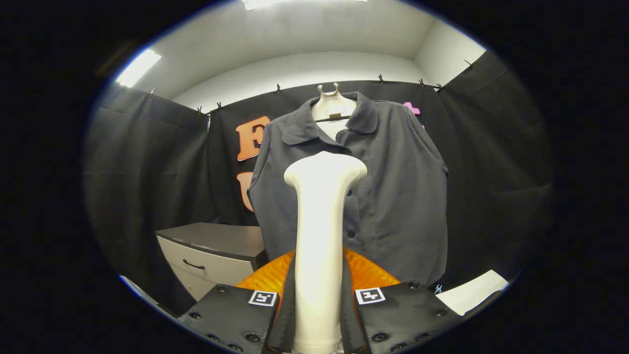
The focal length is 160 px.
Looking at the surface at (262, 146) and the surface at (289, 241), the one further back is the surface at (262, 146).
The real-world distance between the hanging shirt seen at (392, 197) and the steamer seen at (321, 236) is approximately 0.23 meters.
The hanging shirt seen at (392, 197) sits 0.29 meters from the camera.
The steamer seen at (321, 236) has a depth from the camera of 0.11 meters.
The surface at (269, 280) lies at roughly 0.08 meters from the camera.
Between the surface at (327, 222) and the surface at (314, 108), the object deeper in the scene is the surface at (314, 108).
